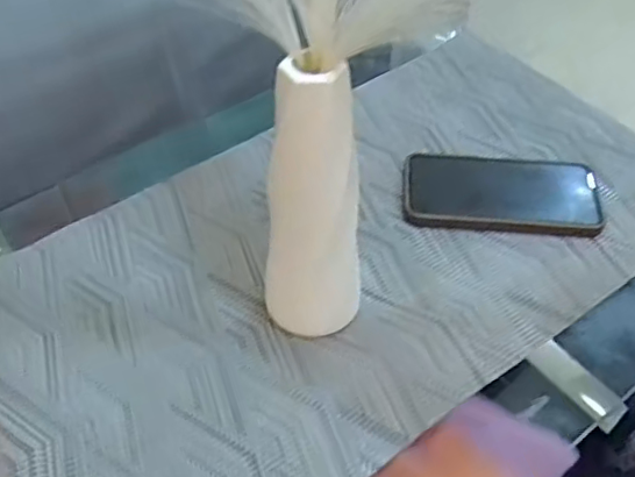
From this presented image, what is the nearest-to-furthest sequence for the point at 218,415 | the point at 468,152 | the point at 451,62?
the point at 218,415
the point at 468,152
the point at 451,62

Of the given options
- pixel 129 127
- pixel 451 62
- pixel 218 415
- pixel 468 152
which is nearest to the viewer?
pixel 218 415

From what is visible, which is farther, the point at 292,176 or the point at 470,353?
the point at 470,353

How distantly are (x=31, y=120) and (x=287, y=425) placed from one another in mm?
500

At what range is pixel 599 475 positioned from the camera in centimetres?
78.2

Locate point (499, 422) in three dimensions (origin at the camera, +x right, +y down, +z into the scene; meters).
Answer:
(0.121, 0.123, 0.449)

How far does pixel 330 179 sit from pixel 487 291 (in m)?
0.187

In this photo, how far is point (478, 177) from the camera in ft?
1.973

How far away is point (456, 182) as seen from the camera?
23.55 inches

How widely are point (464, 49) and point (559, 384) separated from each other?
1.409 feet

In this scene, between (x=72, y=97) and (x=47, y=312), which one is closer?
(x=47, y=312)

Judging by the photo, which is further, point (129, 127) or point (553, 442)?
point (129, 127)

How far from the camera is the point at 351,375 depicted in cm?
46.5

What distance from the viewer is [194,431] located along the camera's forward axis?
441mm

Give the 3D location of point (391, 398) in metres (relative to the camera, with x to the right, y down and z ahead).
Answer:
(0.049, 0.106, 0.447)

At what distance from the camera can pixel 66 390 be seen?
0.456 m

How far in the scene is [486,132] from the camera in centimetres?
65.2

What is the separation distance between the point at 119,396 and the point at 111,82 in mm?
446

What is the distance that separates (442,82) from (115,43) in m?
0.372

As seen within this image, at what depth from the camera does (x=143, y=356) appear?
48.2 centimetres

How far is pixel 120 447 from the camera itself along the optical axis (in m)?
0.429

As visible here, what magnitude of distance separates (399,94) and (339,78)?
339 mm

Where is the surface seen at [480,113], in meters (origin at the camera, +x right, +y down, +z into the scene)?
(0.162, -0.124, 0.668)
